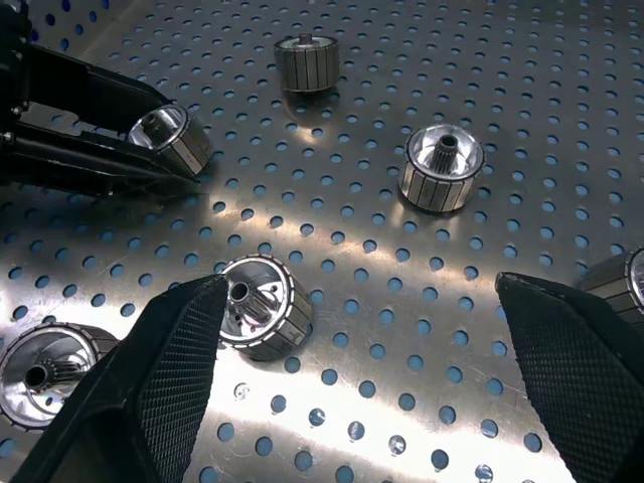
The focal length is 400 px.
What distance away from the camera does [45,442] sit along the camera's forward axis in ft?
0.175

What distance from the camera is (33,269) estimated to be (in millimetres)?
190

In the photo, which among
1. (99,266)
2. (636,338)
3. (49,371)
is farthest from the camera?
(99,266)

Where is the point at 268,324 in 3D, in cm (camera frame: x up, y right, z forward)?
(-3.3, -1.9, 15.8)

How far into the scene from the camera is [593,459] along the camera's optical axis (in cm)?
6.7

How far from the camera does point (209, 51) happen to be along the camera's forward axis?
0.267 metres

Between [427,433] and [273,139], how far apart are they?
0.166m

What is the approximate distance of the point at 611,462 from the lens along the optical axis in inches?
2.49

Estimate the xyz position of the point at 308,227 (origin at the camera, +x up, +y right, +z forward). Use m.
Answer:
(0.006, -0.004, 0.198)

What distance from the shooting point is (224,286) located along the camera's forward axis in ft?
0.340

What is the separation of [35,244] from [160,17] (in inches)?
7.56

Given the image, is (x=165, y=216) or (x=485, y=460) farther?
(x=165, y=216)

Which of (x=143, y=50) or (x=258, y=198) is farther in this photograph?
(x=143, y=50)

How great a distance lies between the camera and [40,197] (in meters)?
0.208

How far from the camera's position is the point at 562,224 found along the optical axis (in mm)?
193

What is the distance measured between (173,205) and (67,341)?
82mm

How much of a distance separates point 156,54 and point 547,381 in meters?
0.289

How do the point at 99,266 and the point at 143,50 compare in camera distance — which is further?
the point at 143,50

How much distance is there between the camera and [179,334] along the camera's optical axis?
0.071 m

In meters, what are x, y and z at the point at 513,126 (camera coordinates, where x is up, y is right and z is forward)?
(0.065, 0.113, 0.225)

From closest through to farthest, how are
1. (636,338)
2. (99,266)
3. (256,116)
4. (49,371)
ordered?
(636,338) < (49,371) < (99,266) < (256,116)

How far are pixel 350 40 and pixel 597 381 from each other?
0.851ft

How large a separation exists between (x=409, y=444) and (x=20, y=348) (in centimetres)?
14.7
